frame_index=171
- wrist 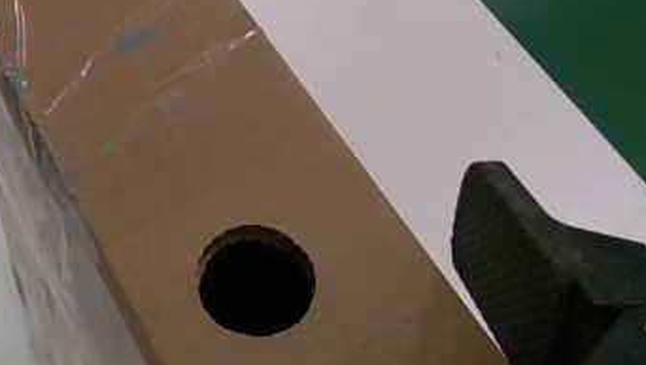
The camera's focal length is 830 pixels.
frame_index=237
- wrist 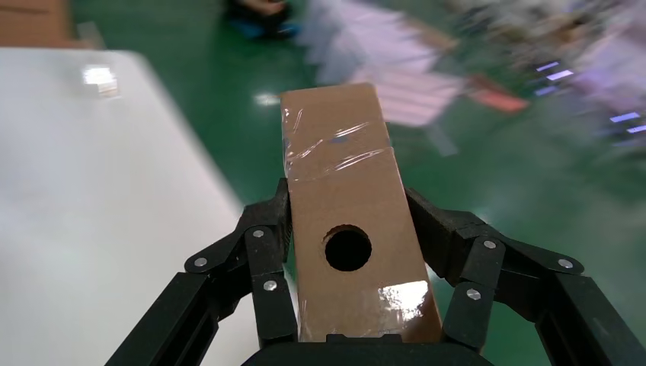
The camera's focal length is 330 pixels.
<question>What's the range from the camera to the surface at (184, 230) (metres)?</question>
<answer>Approximately 0.663 m</answer>
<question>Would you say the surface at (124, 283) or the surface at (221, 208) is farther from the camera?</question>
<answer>The surface at (221, 208)</answer>
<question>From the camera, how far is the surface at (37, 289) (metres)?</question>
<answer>Approximately 0.515 m</answer>
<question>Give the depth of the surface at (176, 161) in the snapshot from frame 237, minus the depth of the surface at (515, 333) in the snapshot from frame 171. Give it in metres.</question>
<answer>0.627 m</answer>
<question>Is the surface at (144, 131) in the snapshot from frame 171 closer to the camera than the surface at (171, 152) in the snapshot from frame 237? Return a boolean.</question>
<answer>True</answer>
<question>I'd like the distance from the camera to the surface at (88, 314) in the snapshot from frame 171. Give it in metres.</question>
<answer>Approximately 0.163 m</answer>
